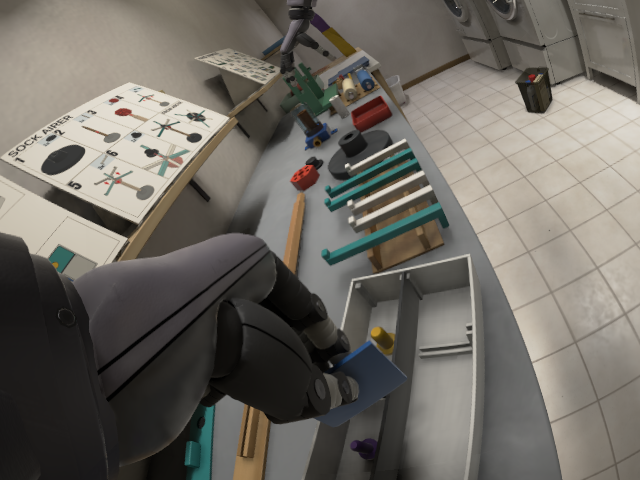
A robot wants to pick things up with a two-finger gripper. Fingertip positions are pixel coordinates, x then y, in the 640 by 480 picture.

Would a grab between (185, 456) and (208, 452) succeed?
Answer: Yes

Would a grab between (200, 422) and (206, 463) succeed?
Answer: No

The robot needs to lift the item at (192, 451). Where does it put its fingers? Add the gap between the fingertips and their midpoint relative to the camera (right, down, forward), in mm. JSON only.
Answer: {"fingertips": [[192, 478], [198, 434]], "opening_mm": 67, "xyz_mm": [-165, 286, 297]}

